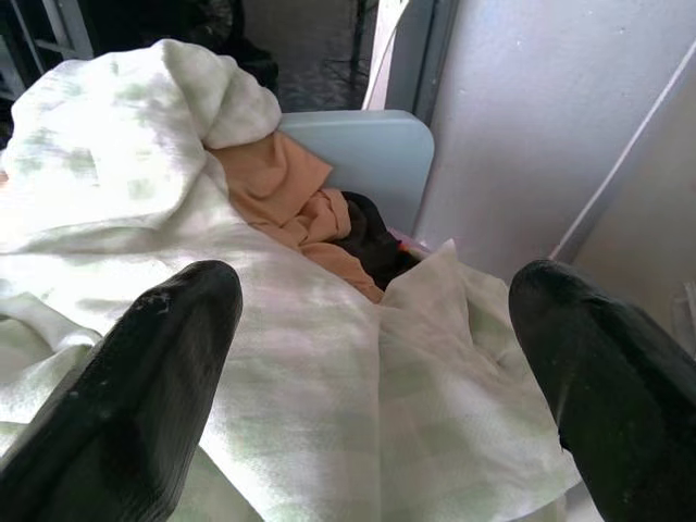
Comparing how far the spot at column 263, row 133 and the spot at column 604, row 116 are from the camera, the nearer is the spot at column 263, row 133.
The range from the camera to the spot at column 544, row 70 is 26 in.
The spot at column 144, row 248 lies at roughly 8 in from the camera.
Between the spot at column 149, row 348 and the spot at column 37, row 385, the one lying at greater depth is the spot at column 37, row 385.
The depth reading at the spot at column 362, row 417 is 5 in.
